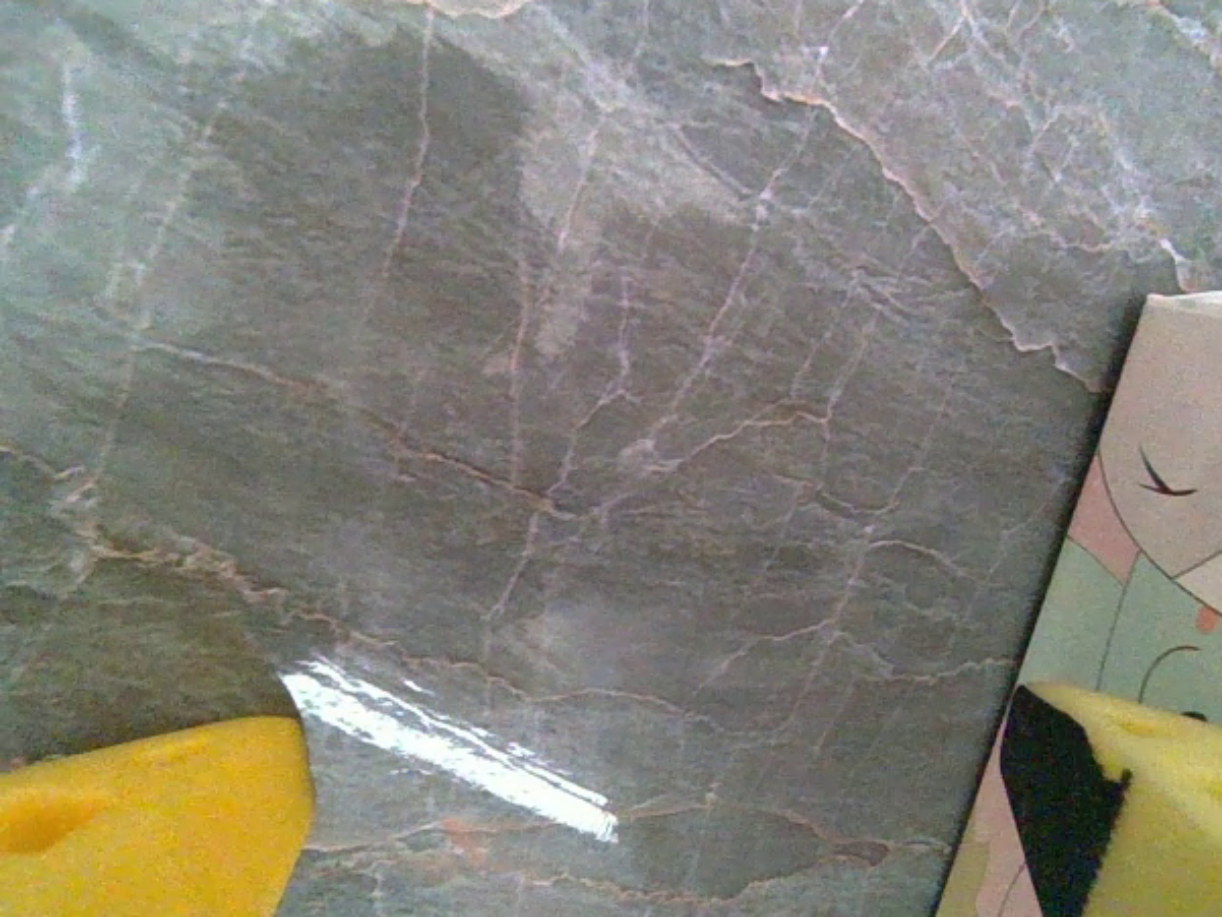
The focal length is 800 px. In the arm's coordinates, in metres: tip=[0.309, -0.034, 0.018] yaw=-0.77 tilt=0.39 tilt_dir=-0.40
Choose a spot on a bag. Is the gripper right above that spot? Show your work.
Bag: at (1190, 531)
Spot straight below the gripper: (622, 677)
Offset right in the image ≈ 0.065 m
Offset up in the image ≈ 0.020 m
Image right, in the arm's axes = (cos(yaw), sin(yaw)) = (cos(-0.77), sin(-0.77)) = (0.718, -0.696)
Image up, in the arm's axes = (-sin(yaw), cos(yaw)) = (0.696, 0.718)
Move = offset right × image right + offset up × image up = 0.065 × (0.718, -0.696) + 0.020 × (0.696, 0.718) = (0.061, -0.031) m
New position = tip + move = (0.309, -0.034) + (0.061, -0.031) = (0.370, -0.065) m
Length of the move = √(0.061² + (-0.031)²) = 0.068 m
Lined up (within 0.02 m)? 0.068 ≥ 0.02, so no
